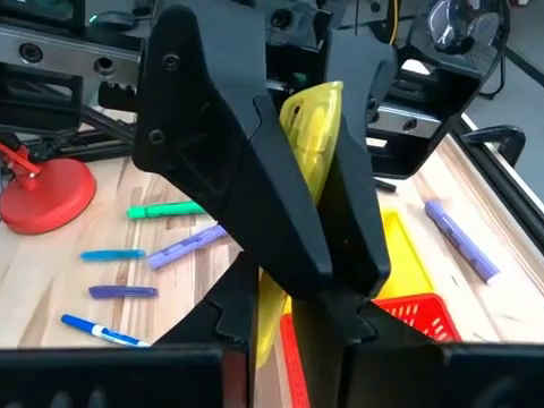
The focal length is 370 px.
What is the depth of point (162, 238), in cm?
50.7
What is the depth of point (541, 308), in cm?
37.4
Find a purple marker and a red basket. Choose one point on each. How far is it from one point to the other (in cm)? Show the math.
Purple marker: at (477, 260), depth ≈ 40.4 cm
Red basket: at (419, 311), depth ≈ 34.9 cm
Gap in the image plane ≈ 10.0 cm
Depth gap = 40.4 − 34.9 = 5.5 cm
Distance = √(gap in the image plane² + depth gap²) = √(10.0² + 5.5²) = 11.4 cm
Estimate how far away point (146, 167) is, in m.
0.122
